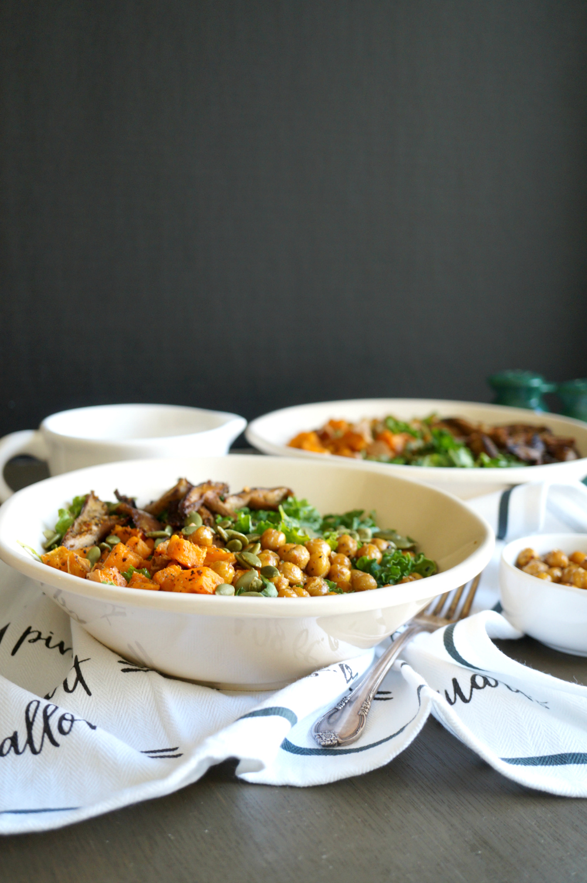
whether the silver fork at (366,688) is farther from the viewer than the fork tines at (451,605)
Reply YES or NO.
NO
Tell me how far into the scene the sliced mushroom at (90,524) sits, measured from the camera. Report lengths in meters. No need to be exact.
It's 0.45 meters away.
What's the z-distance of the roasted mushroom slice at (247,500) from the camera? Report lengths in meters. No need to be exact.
It's 0.49 meters away.
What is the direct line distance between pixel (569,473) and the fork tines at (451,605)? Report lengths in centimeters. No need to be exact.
Around 13 centimeters, point to point.
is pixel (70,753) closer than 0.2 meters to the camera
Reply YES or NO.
NO
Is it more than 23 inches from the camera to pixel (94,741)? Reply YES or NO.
NO
